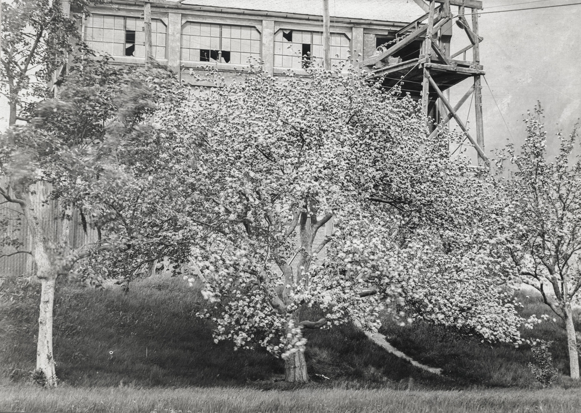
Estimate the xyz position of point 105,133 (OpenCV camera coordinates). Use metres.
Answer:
(-4.76, -1.88, 12.16)

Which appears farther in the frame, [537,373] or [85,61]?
[537,373]

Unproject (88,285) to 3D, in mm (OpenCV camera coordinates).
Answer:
(-7456, 2920, 17469)

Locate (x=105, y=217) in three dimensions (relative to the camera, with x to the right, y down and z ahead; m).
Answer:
(-4.44, 0.27, 11.38)

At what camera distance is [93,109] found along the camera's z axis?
11820 millimetres

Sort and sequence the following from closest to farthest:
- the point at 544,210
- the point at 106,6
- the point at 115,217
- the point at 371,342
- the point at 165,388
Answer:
the point at 115,217, the point at 165,388, the point at 544,210, the point at 371,342, the point at 106,6

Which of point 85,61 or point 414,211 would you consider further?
point 414,211

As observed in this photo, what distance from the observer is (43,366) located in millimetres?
12508

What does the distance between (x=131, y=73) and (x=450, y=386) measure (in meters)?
14.7

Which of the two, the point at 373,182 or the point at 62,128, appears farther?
the point at 373,182

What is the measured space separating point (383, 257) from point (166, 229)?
5.84m

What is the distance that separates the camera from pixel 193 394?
11891 mm

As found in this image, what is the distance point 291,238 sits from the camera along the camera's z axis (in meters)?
14.5

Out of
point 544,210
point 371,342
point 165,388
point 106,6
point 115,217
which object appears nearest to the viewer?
point 115,217

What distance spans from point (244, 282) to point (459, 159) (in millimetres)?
7796

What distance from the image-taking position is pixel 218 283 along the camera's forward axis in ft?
38.9

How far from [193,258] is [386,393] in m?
6.61

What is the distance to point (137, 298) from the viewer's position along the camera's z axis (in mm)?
19016

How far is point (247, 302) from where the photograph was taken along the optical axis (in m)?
13.1

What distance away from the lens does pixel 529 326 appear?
13469mm

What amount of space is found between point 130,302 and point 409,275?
37.8ft

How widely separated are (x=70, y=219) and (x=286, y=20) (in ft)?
73.6

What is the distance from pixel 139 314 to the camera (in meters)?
18.2
